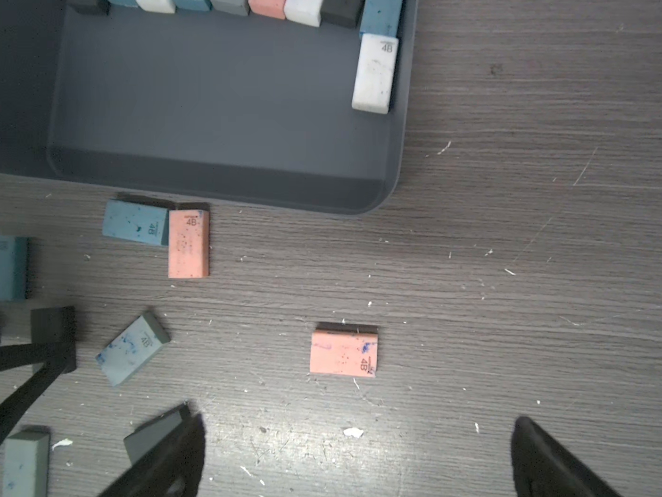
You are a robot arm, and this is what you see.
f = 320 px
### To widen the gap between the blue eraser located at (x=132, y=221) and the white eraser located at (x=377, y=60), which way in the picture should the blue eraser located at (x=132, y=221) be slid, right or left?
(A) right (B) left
(B) left

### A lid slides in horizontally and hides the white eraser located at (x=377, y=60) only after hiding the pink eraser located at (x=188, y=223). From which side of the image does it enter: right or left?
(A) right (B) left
(B) left

